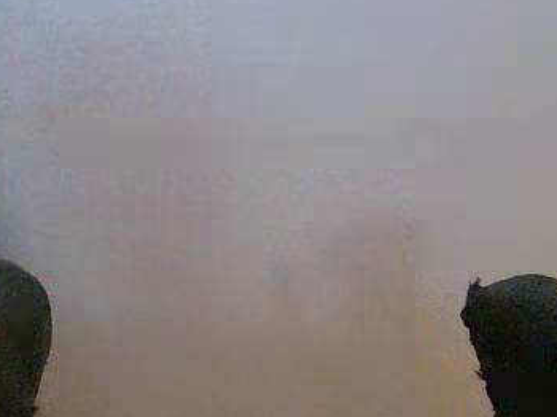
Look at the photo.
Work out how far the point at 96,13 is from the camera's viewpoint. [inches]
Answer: 15.9 inches
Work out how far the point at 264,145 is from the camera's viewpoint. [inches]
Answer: 16.7 inches
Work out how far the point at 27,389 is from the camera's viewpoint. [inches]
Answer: 3.1 inches
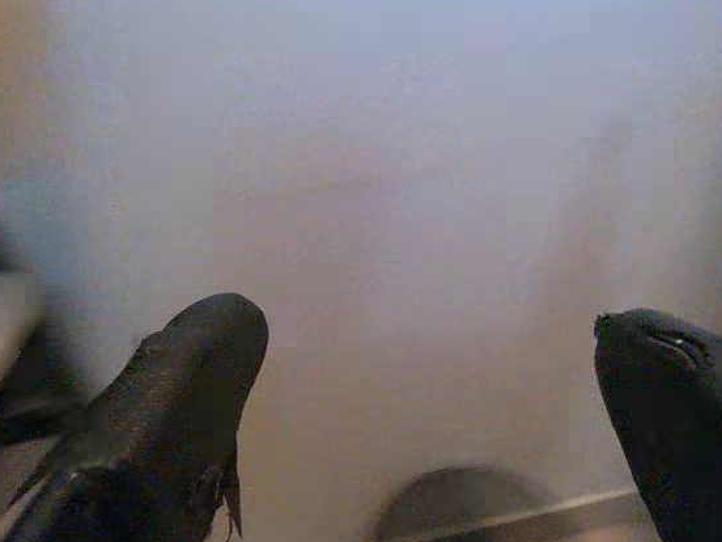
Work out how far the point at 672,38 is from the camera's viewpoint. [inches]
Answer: 16.1 inches
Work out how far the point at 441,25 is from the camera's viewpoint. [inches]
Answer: 15.2 inches
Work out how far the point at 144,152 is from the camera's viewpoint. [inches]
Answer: 16.3 inches
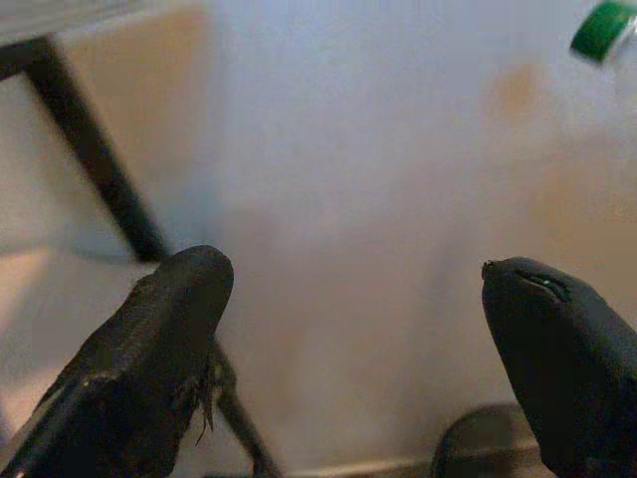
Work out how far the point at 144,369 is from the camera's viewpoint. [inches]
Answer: 2.4 inches
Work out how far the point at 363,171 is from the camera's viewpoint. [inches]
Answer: 12.7 inches
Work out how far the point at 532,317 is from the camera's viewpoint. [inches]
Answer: 3.1 inches
